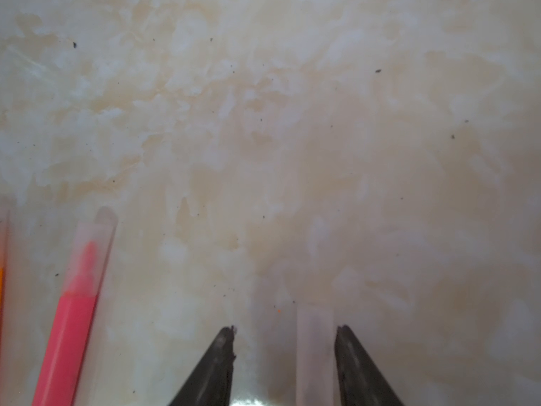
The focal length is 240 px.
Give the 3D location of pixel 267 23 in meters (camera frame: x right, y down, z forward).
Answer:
(-0.001, -0.096, 0.138)

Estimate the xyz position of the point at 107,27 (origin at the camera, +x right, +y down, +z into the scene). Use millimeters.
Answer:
(-110, -111, 168)

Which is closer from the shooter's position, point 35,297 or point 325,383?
point 325,383

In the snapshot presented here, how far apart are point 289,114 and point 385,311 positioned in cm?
10.0

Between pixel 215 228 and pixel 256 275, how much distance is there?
3.2cm

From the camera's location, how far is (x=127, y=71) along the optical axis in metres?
0.16

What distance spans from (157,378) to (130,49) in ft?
0.60

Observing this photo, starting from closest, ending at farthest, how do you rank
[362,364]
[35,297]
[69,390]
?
[362,364]
[69,390]
[35,297]

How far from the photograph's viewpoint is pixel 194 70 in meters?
0.14

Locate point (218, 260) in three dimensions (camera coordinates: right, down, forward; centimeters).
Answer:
(-2.6, 2.8, 12.3)

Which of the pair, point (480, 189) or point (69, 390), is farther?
point (69, 390)

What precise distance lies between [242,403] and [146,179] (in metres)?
0.12

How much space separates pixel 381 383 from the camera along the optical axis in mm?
63

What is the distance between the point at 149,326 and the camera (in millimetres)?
127

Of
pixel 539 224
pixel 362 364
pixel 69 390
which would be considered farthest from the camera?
pixel 69 390

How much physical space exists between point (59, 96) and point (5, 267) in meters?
0.11

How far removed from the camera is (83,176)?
0.15 meters

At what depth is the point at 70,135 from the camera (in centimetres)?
16.1

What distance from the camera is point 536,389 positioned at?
84 mm

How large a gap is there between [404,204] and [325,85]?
2.71 inches

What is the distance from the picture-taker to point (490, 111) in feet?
0.34

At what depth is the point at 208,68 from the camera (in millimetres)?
143
